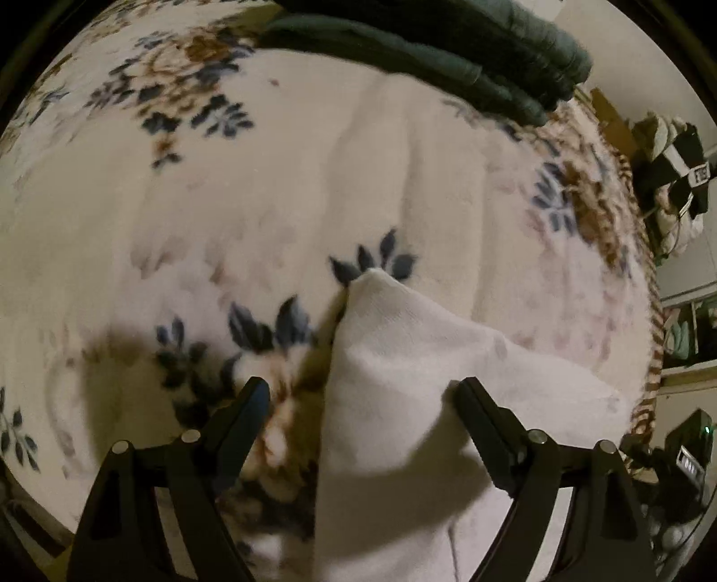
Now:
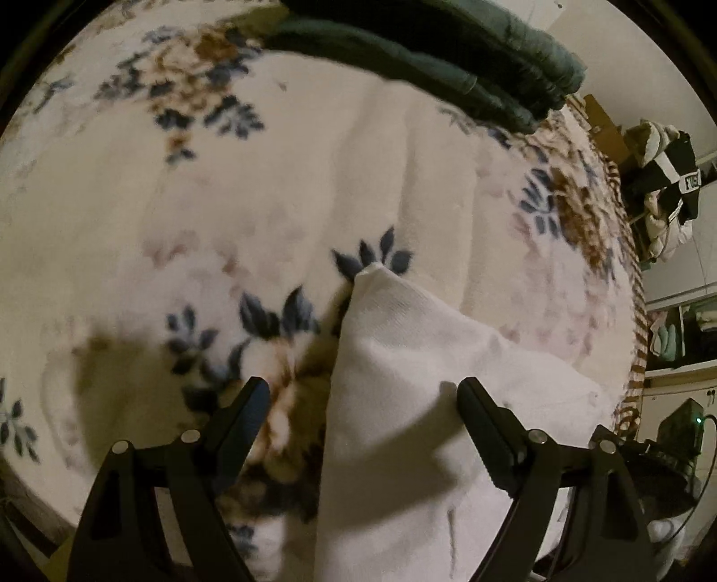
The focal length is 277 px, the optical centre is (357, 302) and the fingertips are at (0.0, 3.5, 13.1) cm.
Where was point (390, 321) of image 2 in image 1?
[384, 327]
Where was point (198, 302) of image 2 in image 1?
[186, 314]
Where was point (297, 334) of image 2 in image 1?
[293, 347]
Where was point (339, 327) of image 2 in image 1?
[333, 335]
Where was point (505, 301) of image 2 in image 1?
[520, 305]
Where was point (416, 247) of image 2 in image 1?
[421, 250]
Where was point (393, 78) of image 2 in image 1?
[393, 71]
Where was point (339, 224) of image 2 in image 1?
[334, 227]
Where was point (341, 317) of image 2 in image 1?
[336, 325]
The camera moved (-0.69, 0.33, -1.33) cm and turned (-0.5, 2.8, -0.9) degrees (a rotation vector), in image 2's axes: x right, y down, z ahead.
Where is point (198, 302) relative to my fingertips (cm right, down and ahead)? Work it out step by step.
In image 1: (186, 314)
Lens distortion: too large to triangulate
Estimated depth ≈ 12.6 cm
Right of the camera ≈ -8.2 cm
Down from the camera ≈ 0.0 cm
Offset = (right, down, depth) - fingertips = (-8.2, 0.0, 12.6) - (0.0, 3.5, 13.1) = (-8.2, -3.5, -0.5) cm
Between the fingers? no
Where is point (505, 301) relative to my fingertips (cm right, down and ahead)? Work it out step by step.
In image 1: (520, 305)
Lens distortion: too large to triangulate
Estimated depth ≈ 17.7 cm
Right of the camera ≈ 10.5 cm
Down from the camera ≈ -0.1 cm
Offset = (right, down, depth) - fingertips = (10.5, -0.1, 17.7) - (0.0, 3.5, 13.1) = (10.5, -3.6, 4.6) cm
Between the fingers? no
